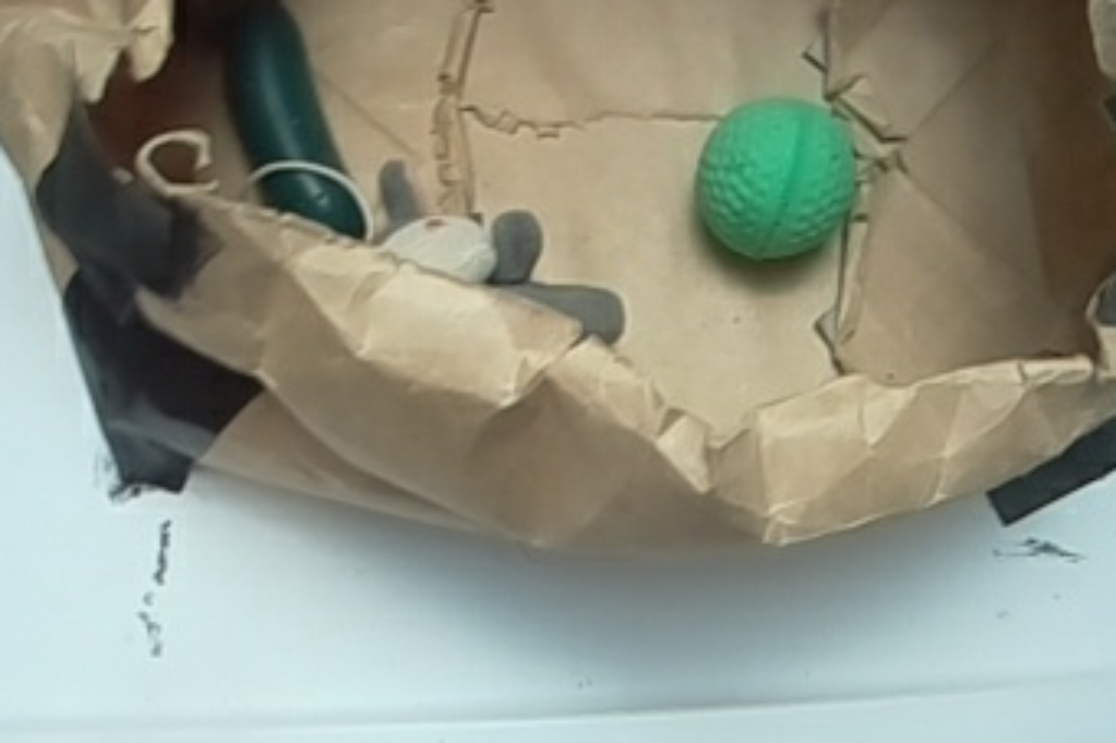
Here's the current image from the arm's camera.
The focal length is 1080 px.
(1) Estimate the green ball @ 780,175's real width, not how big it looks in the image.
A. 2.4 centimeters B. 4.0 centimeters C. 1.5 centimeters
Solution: B. 4.0 centimeters
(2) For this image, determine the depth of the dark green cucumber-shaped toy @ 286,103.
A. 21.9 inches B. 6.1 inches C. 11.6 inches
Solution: C. 11.6 inches
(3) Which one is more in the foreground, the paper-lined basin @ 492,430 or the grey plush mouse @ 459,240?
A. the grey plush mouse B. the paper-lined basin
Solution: B. the paper-lined basin
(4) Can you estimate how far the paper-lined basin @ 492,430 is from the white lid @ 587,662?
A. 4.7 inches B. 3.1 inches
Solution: A. 4.7 inches
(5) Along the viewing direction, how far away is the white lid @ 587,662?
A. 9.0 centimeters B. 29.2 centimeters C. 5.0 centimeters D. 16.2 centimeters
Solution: B. 29.2 centimeters
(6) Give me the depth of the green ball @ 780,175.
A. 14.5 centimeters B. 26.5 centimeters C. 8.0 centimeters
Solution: B. 26.5 centimeters
